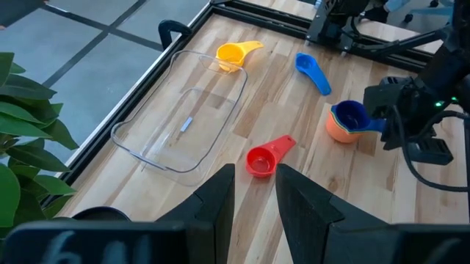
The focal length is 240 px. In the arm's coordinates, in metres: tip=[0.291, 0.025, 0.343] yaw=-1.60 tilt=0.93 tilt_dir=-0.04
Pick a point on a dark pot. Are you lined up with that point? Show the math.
Dark pot: at (101, 213)
Where the gripper would land, going straight down: (240, 258)
Gap right in the picture ≈ -0.209 m
Gap up in the picture ≈ 0.051 m
Picture right, in the arm's axes = (cos(yaw), sin(yaw)) = (cos(-1.60), sin(-1.60)) = (-0.029, -1.000)
Picture up, in the arm's axes = (-sin(yaw), cos(yaw)) = (1.000, -0.029)
Move = gap right · picture right + gap up · picture up = -0.209 · (-0.029, -1.000) + 0.051 · (1.000, -0.029) = (0.057, 0.208) m
Goal = tip + move = (0.291, 0.025) + (0.057, 0.208) = (0.348, 0.233) m
Distance to move = √(0.057² + 0.208²) = 0.216 m
Lined up (within 0.02 m)? 0.216 ≥ 0.02, so no
